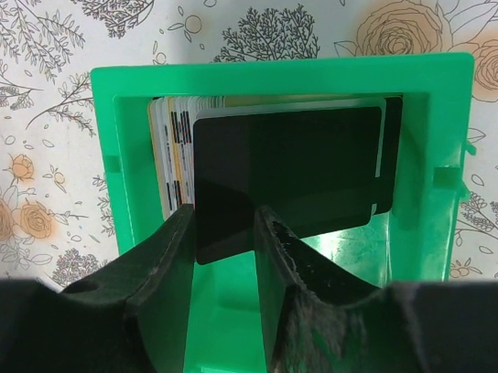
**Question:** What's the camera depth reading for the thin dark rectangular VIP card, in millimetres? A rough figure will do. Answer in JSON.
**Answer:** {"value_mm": 150}

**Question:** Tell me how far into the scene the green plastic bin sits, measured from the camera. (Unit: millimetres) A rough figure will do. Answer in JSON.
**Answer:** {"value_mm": 208}

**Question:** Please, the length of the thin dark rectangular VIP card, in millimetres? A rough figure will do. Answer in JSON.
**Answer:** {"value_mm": 82}

